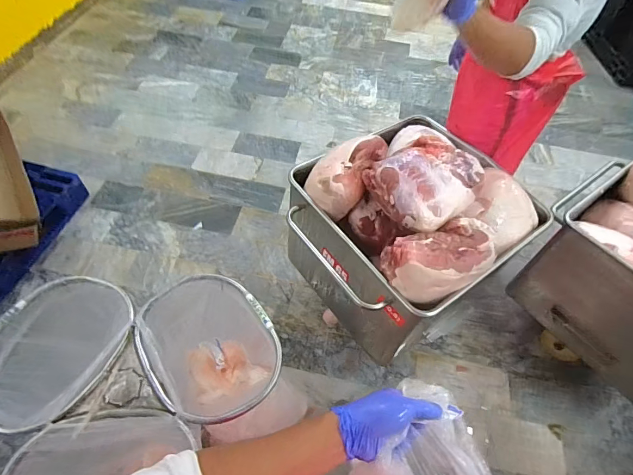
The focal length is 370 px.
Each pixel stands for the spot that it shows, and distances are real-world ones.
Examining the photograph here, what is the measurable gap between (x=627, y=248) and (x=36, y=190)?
2705 millimetres

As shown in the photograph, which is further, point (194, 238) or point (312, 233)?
point (194, 238)

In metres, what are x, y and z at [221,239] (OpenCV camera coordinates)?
(-0.516, 0.015, 1.985)

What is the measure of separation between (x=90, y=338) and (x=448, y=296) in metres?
1.016

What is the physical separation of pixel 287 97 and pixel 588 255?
7.081 ft

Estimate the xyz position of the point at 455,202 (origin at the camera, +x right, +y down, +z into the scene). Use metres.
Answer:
(0.396, -0.096, 1.072)

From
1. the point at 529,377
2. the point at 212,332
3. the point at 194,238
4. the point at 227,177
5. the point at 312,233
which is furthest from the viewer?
the point at 227,177

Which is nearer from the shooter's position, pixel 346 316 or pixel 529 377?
pixel 346 316

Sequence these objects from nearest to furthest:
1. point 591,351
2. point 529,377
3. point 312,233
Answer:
1. point 312,233
2. point 591,351
3. point 529,377

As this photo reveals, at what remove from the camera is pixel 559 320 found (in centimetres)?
148.1

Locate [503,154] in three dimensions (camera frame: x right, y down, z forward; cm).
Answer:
(72.0, -31.6, 146.5)

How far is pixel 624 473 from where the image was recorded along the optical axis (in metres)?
1.375

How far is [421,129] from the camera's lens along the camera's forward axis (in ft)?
4.710

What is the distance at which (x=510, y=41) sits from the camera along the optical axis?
2.582 ft

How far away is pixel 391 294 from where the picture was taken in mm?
1053

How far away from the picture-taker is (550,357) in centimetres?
164.1

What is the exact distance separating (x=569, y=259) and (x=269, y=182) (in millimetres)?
1533

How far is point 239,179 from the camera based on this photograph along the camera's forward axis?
2239mm

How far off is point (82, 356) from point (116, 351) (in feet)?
1.069

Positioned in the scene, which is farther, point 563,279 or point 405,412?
point 563,279

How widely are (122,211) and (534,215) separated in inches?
78.05

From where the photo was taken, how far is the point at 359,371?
159.0cm

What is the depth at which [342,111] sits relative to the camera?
2.713 m
